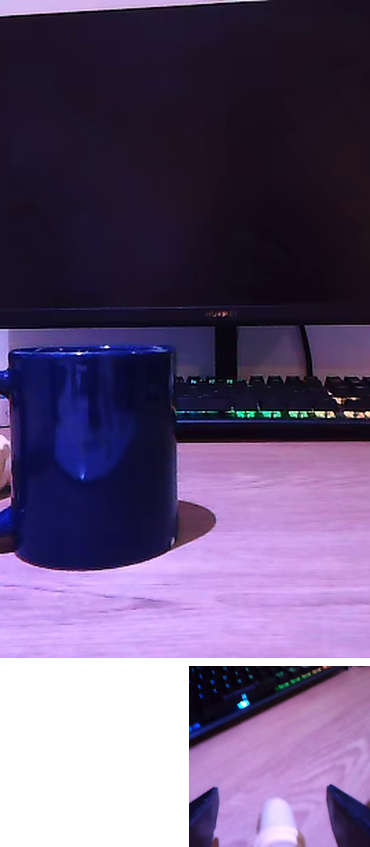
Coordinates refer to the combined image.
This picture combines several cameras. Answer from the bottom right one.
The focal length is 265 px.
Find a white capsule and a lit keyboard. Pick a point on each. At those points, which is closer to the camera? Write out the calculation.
White capsule: at (276, 833), depth ≈ 17.7 cm
Lit keyboard: at (229, 686), depth ≈ 33.2 cm
Comparison: 17.7 < 33.2
Answer: white capsule
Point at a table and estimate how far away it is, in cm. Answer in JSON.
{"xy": [353, 739], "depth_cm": 31.0}
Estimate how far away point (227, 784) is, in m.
0.258
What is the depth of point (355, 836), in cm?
9.4
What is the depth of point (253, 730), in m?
0.325
